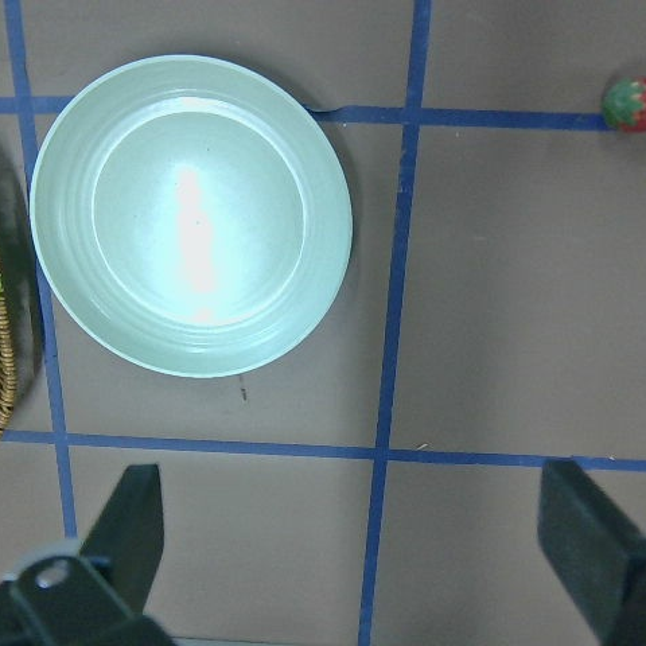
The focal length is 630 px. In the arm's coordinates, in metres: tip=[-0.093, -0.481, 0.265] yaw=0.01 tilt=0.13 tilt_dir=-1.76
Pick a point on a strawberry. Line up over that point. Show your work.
Strawberry: at (633, 104)
Going straight down, the gripper lands at: (340, 256)
Offset right in the picture ≈ 0.162 m
Offset up in the picture ≈ 0.085 m
Picture right, in the arm's axes = (cos(yaw), sin(yaw)) = (cos(0.01), sin(0.01)) = (1.000, 0.010)
Picture up, in the arm's axes = (-sin(yaw), cos(yaw)) = (-0.010, 1.000)
Move = offset right × picture right + offset up × picture up = 0.162 × (1.000, 0.010) + 0.085 × (-0.010, 1.000) = (0.161, 0.087) m
New position = tip + move = (-0.093, -0.481) + (0.161, 0.087) = (0.068, -0.394) m
Distance to move = √(0.161² + 0.087²) = 0.183 m
Lined up before moving (within 0.02 m)? 0.183 ≥ 0.02, so no
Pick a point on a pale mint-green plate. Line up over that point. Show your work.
Pale mint-green plate: at (190, 201)
Going straight down, the gripper lands at: (340, 256)
Offset right in the picture ≈ -0.094 m
Offset up in the picture ≈ 0.033 m
Picture right, in the arm's axes = (cos(yaw), sin(yaw)) = (cos(0.01), sin(0.01)) = (1.000, 0.010)
Picture up, in the arm's axes = (-sin(yaw), cos(yaw)) = (-0.010, 1.000)
Move = offset right × picture right + offset up × picture up = -0.094 × (1.000, 0.010) + 0.033 × (-0.010, 1.000) = (-0.094, 0.032) m
New position = tip + move = (-0.093, -0.481) + (-0.094, 0.032) = (-0.187, -0.449) m
Distance to move = √((-0.094)² + 0.032²) = 0.099 m
Lined up before moving (within 0.02 m)? 0.099 ≥ 0.02, so no
